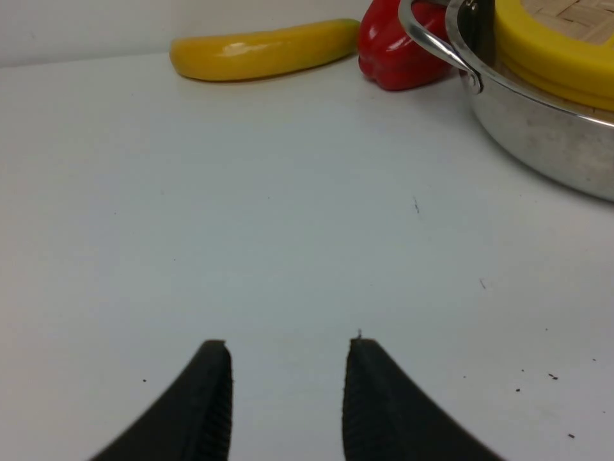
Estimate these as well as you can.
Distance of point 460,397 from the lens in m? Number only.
0.260
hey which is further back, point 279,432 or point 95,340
point 95,340
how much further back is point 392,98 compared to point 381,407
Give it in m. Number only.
0.368
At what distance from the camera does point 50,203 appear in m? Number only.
0.373
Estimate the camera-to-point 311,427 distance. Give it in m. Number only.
0.251
